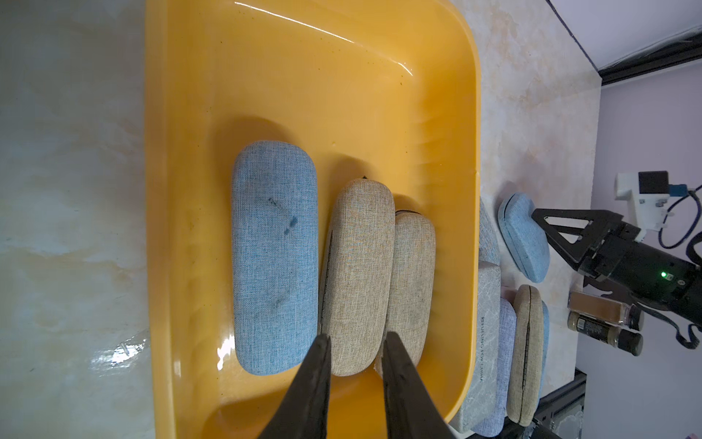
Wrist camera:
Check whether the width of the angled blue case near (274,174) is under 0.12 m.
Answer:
yep
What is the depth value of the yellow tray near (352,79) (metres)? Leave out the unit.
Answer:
0.234
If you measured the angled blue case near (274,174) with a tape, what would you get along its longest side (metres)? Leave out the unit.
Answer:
0.152
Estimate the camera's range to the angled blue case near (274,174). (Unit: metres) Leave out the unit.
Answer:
0.165
